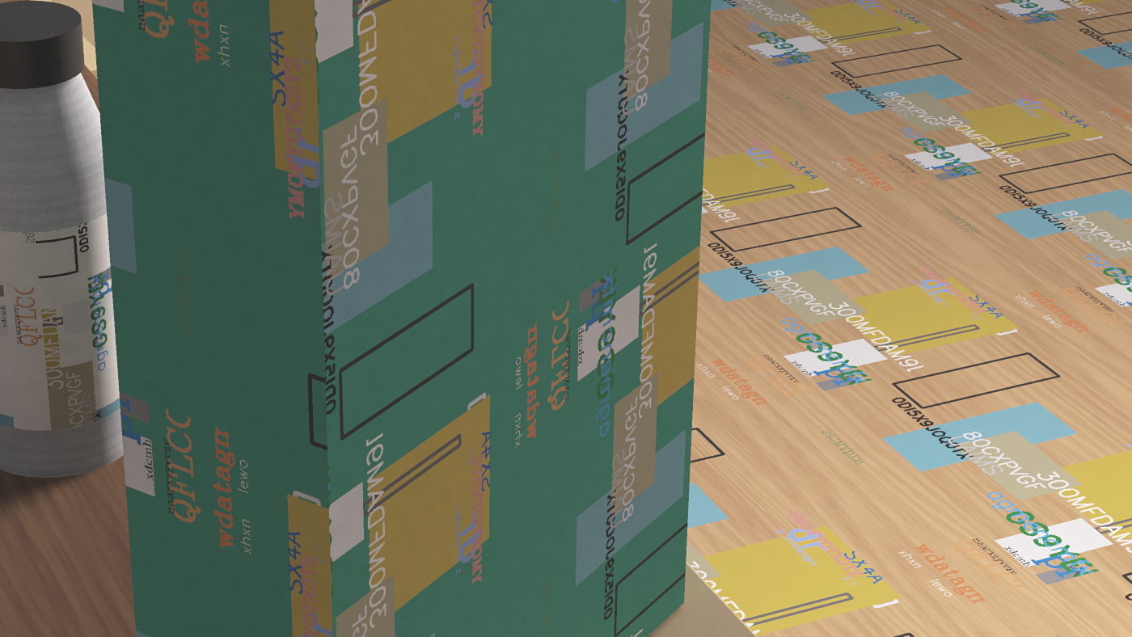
Can you tell how far the spot at x=1117, y=139 is from the camera? Use a full sentence. Answer: The z-distance from the camera to the spot at x=1117, y=139 is 3.00 m.
How far does the spot at x=973, y=402 lie from the point of view of this shot? Use a full sentence. Answer: Along the camera's viewing axis, the spot at x=973, y=402 is 2.45 m out.
Assess if the spot at x=1087, y=177 is at a larger distance from the camera than the spot at x=825, y=7. Write 1 for yes and 0 for no. Answer: 0
How much depth separates the spot at x=614, y=145 from the spot at x=1093, y=179? Use a full sentence. Answer: How much farther the spot at x=1093, y=179 is than the spot at x=614, y=145 from the camera: 2.32 m.
does the spot at x=295, y=390 exceed 0.9 m in distance from the camera
Write 1 for yes and 0 for no. Answer: 0
Based on this photo, what's the distance between the spot at x=295, y=390 and the spot at x=1117, y=139? Use a full sentence. Answer: Going straight from the spot at x=295, y=390 to the spot at x=1117, y=139 covers 2.59 m.
